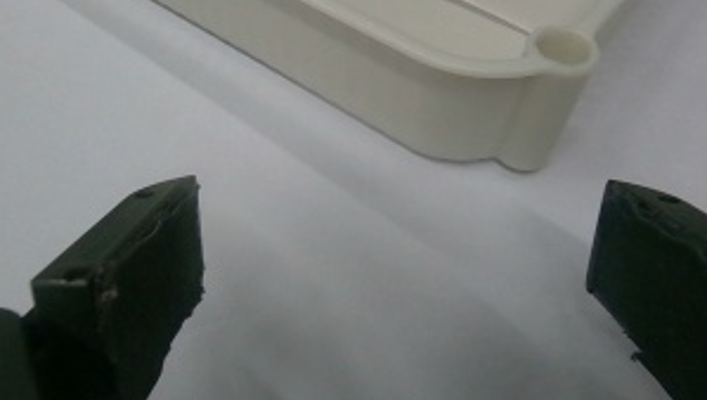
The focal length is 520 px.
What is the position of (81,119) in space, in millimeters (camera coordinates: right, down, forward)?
(-85, -25, 157)

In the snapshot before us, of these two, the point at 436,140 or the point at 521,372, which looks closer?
the point at 521,372

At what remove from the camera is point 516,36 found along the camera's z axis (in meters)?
0.189

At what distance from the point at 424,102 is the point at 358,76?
22 millimetres

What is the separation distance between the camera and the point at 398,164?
0.150 metres

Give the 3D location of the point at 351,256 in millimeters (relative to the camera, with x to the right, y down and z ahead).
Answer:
(-1, 14, 132)

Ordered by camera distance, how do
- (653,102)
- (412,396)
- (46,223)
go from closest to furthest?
(412,396) → (46,223) → (653,102)

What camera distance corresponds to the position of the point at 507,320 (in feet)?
0.405

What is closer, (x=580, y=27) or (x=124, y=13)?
(x=580, y=27)

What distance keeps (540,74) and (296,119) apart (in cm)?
7.3

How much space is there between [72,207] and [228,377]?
6.6cm

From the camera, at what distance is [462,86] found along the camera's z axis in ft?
0.415

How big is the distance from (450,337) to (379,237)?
0.102 feet

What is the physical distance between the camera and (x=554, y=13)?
0.648ft

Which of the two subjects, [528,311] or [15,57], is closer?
[528,311]

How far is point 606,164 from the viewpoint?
0.153m

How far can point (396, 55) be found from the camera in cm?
13.0

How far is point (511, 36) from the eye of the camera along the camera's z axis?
18.9cm

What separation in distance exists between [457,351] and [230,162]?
0.266 ft

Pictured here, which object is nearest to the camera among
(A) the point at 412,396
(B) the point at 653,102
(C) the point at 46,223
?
(A) the point at 412,396

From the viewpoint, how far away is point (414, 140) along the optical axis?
0.149 metres

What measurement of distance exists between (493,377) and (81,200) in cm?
11.6

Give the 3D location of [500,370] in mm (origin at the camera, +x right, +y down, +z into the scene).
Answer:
(33, 38, 117)
